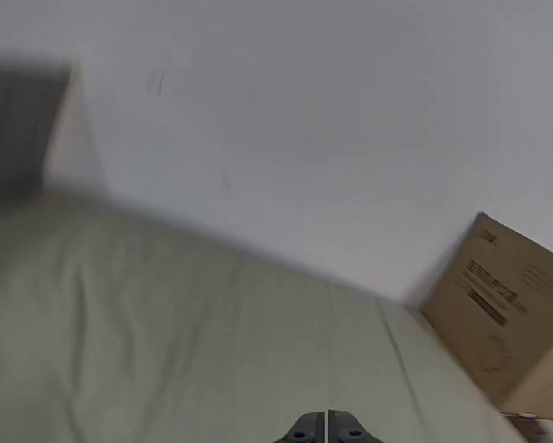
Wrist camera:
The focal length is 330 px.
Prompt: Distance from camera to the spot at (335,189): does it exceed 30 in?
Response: yes

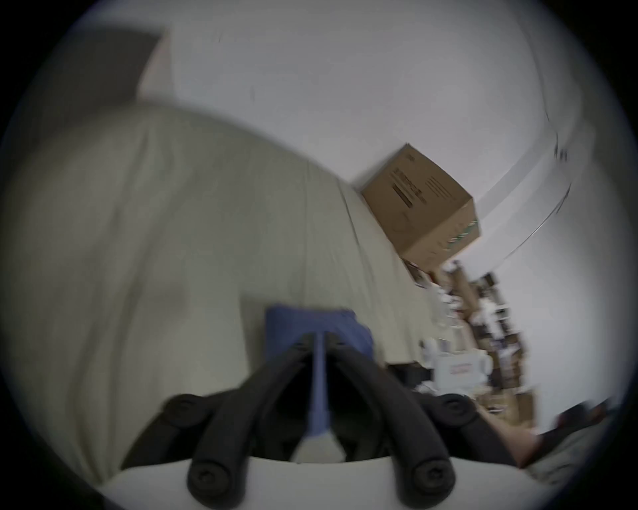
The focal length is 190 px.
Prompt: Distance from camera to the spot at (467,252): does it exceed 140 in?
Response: no

